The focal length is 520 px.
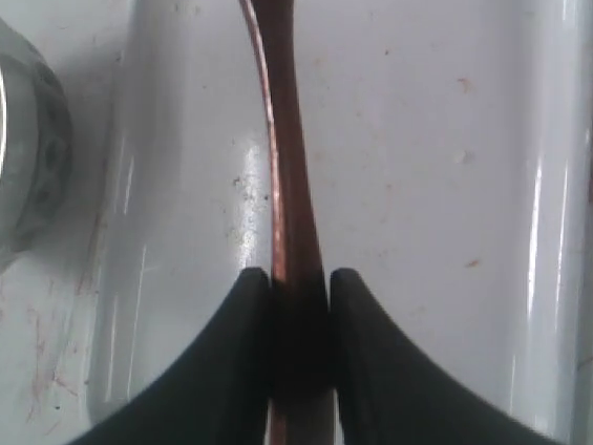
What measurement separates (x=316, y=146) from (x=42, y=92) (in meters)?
0.117

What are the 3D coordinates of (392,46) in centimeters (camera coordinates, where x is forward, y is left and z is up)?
(21.1, -4.0, 7.3)

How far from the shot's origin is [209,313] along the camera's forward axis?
0.744 feet

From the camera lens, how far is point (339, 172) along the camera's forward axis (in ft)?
0.700

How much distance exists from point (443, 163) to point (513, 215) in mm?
32

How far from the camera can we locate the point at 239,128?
9.05 inches

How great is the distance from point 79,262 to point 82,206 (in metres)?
0.028

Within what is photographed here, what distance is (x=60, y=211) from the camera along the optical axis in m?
0.259

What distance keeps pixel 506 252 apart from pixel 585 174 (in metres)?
0.038

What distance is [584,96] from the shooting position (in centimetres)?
18.6

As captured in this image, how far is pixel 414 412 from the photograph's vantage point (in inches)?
2.64

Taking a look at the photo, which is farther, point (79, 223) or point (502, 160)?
point (79, 223)

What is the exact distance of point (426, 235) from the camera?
200 millimetres

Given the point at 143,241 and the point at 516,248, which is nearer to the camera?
the point at 516,248

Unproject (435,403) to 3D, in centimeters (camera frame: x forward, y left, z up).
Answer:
(6.9, -1.8, -2.3)

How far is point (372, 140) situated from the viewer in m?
0.210

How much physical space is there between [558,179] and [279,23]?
12.7 centimetres

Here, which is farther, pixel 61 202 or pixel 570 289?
pixel 61 202

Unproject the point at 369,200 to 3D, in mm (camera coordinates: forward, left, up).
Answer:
(209, -30, 9)

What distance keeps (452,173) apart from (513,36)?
0.188ft

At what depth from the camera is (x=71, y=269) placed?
254 millimetres
